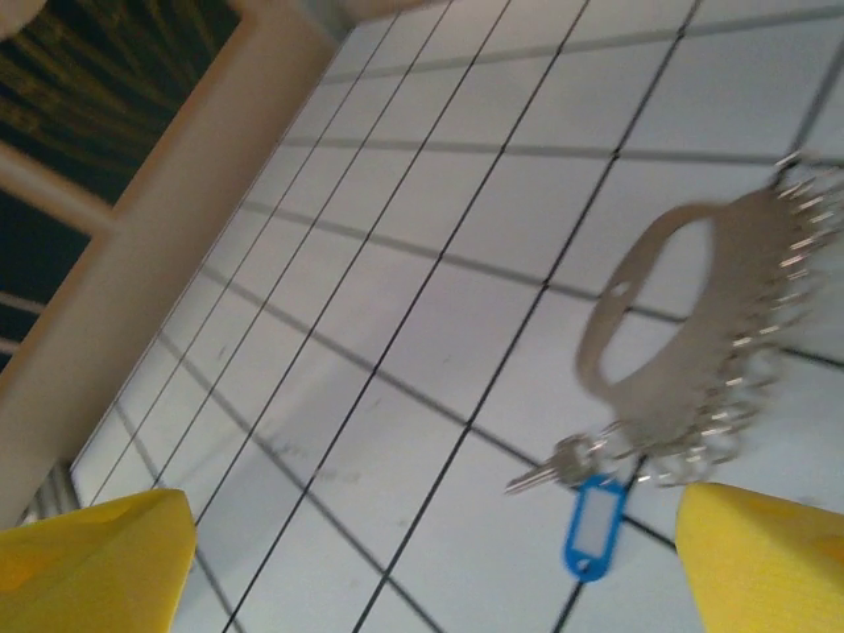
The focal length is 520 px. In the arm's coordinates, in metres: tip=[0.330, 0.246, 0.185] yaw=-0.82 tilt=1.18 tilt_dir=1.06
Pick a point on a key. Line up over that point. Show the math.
Key: pixel (570, 467)
Where the gripper would land: (693, 607)
Gap right in the picture ~ -0.041 m
Gap up in the picture ~ 0.067 m
Picture right, in the arm's axes = (cos(yaw), sin(yaw)) = (cos(-0.82), sin(-0.82)) = (0.682, -0.731)
Picture up, in the arm's axes = (-sin(yaw), cos(yaw)) = (0.731, 0.682)
Move = gap right * picture right + gap up * picture up = -0.041 * (0.682, -0.731) + 0.067 * (0.731, 0.682) = (0.021, 0.076) m
Goal = tip + move = (0.330, 0.246) + (0.021, 0.076) = (0.351, 0.322) m
Length of the move = sqrt(0.021**2 + 0.076**2) = 0.079 m
Lined up already (within 0.02 m)? 0.079 >= 0.02, so no
